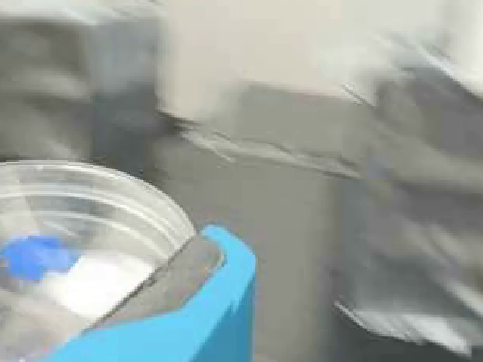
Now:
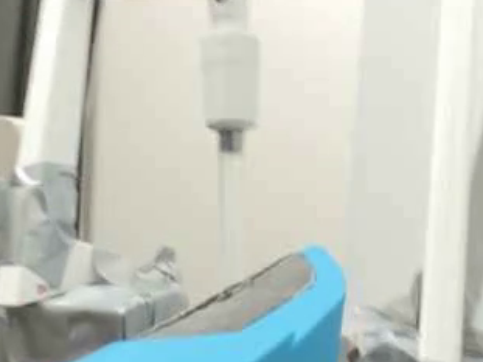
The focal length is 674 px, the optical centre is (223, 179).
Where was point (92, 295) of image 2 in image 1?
[49, 2]
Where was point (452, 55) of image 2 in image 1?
out of view
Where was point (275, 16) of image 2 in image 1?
out of view
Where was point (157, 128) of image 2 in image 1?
out of view
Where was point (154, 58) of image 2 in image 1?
out of view
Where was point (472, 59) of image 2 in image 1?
out of view
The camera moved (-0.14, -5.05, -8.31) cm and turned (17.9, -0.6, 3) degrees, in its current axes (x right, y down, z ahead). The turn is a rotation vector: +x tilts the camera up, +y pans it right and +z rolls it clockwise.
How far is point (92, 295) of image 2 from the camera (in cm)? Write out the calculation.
In image 1: (49, 2)
Lens distortion: small
With the camera's turn undone = (49, 2) rotated by (-17.9, 0.6, -3) degrees = (58, 225)
Shift in y = 225 - 295 = -70 px
Pixels from centre = 225 - 179 = 46 px
Depth = (focal length * move down - pixels from centre * move ahead) / shift = (674 * (-5.05) - 46 * (-8.31)) / (-70) = (-3403.7 - (-382.26)) / (-70) = -3021.44 / (-70) = 43.2 cm
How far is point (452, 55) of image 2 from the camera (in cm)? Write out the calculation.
In image 1: out of view, so can't triangulate
Depth by eye ~ 37.3 cm
